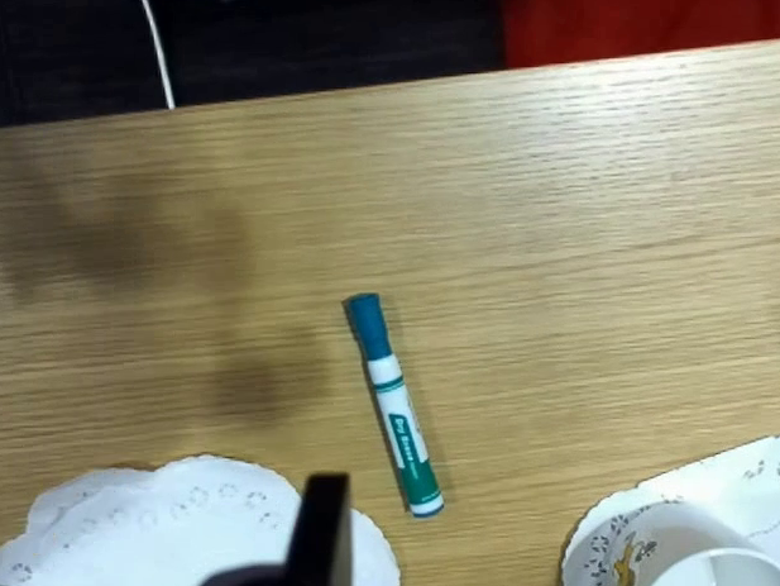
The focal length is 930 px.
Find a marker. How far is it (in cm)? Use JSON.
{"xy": [420, 487], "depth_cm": 52.6}
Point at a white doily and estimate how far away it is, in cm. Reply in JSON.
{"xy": [133, 532], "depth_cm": 53.9}
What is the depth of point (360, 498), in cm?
54.5
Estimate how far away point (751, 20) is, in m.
1.21
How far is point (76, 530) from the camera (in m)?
0.53
